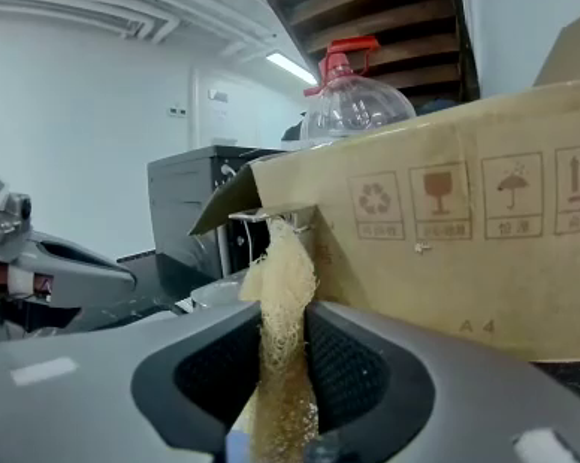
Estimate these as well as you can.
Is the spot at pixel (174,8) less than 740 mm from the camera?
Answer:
No
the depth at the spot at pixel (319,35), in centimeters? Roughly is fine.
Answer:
~138 cm
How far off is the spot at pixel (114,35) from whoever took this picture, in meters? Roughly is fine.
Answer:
~1.28 m
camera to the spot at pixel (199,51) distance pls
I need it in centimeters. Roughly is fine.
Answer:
~204 cm
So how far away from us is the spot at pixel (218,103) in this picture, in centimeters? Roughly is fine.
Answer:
~247 cm
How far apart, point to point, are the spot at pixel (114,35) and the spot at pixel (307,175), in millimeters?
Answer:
~2616 mm
